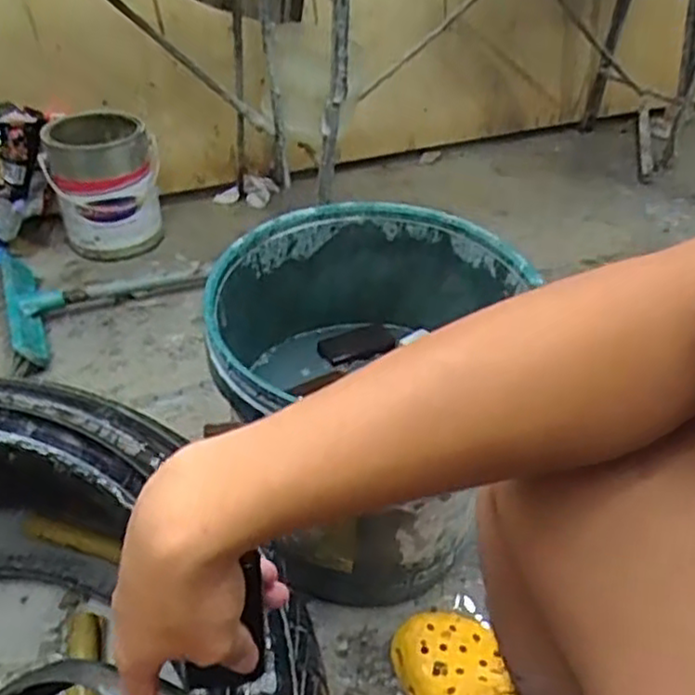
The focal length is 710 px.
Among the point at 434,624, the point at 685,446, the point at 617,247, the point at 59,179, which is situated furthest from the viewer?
the point at 617,247

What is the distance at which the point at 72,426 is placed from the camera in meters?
0.595

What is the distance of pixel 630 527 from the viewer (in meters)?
0.313

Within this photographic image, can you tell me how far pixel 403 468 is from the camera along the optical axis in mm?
279

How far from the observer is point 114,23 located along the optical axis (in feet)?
3.683

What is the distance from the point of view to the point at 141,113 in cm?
127.5

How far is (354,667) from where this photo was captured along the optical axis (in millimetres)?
706

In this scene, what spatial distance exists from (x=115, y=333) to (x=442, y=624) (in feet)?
2.177

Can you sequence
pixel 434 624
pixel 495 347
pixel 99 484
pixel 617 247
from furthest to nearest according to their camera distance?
pixel 617 247 > pixel 434 624 > pixel 99 484 > pixel 495 347

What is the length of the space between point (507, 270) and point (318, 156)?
0.622 m

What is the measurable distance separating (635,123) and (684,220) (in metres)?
0.463

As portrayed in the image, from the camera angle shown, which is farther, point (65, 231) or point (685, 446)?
point (65, 231)

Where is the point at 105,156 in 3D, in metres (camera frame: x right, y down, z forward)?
(-0.388, -0.306, 1.131)

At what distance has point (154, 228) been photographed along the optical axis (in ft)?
3.973

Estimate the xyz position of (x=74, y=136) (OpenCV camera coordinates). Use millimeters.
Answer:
(-459, -356, 1187)

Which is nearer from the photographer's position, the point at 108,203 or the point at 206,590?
the point at 206,590

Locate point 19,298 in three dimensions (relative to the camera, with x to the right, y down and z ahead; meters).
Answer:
(-0.490, -0.073, 1.056)

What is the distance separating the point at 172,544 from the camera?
0.913 feet

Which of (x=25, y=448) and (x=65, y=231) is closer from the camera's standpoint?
(x=25, y=448)

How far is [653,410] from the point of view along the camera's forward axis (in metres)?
0.278

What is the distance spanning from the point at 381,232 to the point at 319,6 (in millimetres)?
657

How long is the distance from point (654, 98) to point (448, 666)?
1.506m

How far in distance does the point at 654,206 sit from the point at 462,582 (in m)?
1.008
